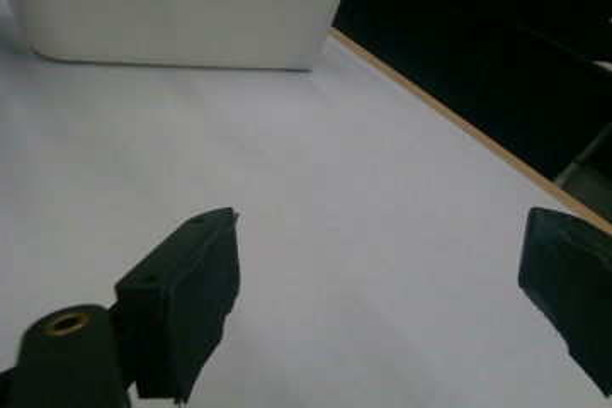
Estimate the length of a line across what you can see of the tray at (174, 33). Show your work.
True span ≈ 26.0 cm
Edges: (22, 35), (327, 35)
Span in pixels = 327 − 22 = 305 px
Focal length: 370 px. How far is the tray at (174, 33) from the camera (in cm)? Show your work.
Depth = focal length × true span / span in pixels = 370 × 26.0 / 305 = 31.5 cm
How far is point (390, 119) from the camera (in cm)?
41.3
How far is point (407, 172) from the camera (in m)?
0.339
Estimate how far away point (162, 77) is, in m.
0.309
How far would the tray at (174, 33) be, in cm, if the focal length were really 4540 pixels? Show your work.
Depth = focal length × true span / span in pixels = 4540 × 26.0 / 305 = 387.0 cm
